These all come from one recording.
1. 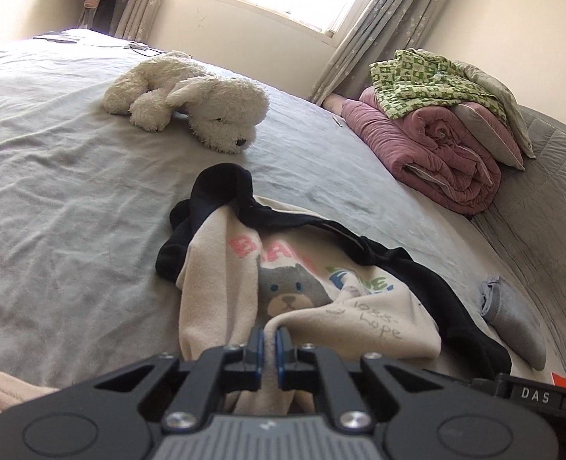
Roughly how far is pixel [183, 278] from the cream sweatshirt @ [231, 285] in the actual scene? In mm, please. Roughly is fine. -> They're about 35 millimeters apart.
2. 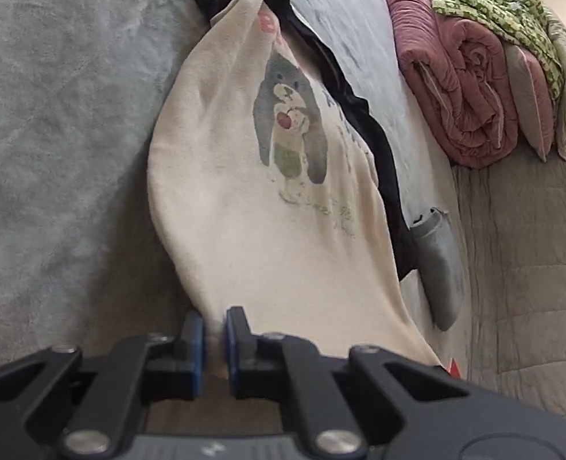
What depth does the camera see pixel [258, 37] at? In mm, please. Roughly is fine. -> Pixel [258, 37] sits about 328 millimeters away.
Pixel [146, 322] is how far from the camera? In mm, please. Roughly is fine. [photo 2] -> About 206 millimeters.
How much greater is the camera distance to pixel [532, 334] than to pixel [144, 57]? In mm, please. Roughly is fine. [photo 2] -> Close to 695 millimeters.
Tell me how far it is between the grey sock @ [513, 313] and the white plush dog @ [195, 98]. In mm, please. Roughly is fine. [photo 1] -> Best guess: 638 millimeters.
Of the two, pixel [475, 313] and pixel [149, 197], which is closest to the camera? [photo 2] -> Pixel [149, 197], I think.
